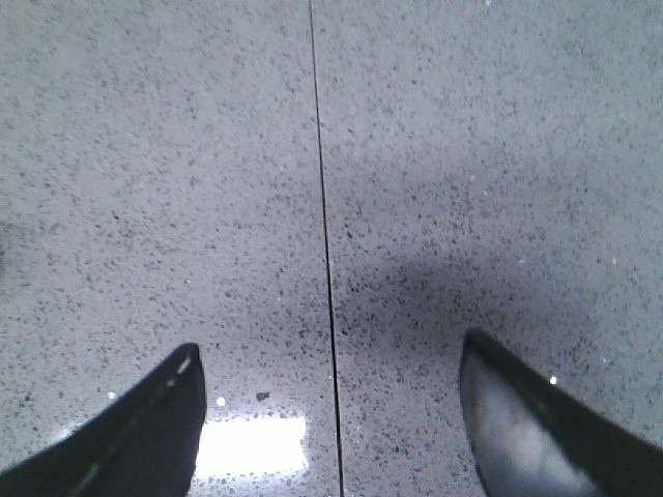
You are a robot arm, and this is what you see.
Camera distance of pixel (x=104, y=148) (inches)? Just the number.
11.8
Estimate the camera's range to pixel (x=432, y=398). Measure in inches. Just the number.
10.9
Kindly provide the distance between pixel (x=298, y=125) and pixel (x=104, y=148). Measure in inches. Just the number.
4.5
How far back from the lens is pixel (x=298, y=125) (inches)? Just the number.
12.0
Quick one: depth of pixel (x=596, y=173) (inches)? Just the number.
11.9
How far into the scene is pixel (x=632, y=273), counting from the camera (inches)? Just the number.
11.5
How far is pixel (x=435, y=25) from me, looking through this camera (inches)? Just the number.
12.6
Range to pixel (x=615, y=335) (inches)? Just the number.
11.2
